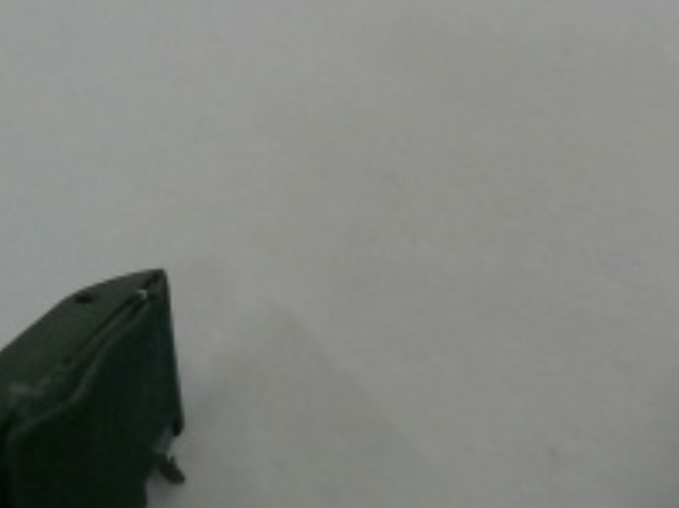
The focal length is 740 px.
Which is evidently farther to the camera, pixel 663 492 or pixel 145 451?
pixel 663 492

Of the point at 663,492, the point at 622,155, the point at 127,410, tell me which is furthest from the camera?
the point at 622,155

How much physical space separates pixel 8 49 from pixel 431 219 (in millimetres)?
89

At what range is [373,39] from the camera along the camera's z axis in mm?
147

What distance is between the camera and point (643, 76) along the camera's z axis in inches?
5.66

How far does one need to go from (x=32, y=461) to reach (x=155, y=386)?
0.091 ft

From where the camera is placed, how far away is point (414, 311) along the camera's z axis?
0.129 metres

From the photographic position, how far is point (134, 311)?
90 millimetres

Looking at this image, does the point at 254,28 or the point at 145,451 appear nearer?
the point at 145,451

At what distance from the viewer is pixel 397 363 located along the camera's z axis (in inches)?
4.94

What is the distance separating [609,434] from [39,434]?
88 mm

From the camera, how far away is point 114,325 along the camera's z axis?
8.5cm

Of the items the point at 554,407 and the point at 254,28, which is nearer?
the point at 554,407

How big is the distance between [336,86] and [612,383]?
0.076 m

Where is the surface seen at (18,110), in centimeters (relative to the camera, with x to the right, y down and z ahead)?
(-6.0, -2.7, 14.8)

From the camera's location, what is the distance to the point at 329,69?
144 mm

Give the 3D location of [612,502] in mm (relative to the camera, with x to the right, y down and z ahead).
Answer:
(44, 40, 115)

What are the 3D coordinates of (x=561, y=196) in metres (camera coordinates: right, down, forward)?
(0.042, -0.011, 0.136)

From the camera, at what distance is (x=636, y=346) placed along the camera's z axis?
124 mm

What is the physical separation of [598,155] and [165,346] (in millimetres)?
88

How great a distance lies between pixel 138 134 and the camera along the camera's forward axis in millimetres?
145

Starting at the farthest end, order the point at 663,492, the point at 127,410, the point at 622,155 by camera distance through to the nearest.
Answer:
the point at 622,155 > the point at 663,492 > the point at 127,410

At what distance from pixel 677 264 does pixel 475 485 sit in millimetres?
55
